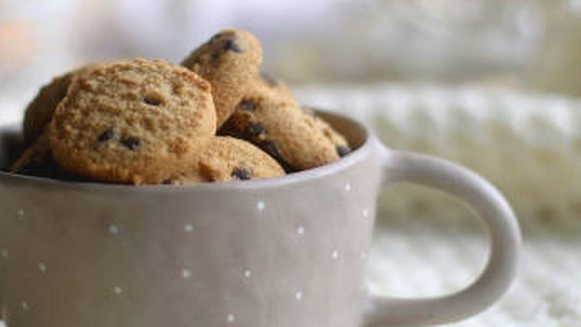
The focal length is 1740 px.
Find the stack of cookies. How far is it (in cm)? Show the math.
Pixel: (173, 121)
Edges: (22, 124), (340, 134)
Size in pixels = sqrt((340 - 22)^2 + (134 - 124)^2) = 318 px
True size: about 8.5 cm
Distance from the camera = focal length * true size / size in pixels = 1740 * 8.5 / 318 = 46.5 cm
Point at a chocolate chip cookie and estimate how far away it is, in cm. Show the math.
Pixel: (131, 121)
Edges: (51, 138), (213, 103)
Size in pixels = sqrt((213 - 51)^2 + (138 - 103)^2) = 166 px
True size: about 4.3 cm
Distance from the camera = focal length * true size / size in pixels = 1740 * 4.3 / 166 = 45.1 cm
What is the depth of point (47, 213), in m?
0.45
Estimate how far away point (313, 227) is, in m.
0.46
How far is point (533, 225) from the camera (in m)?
0.61
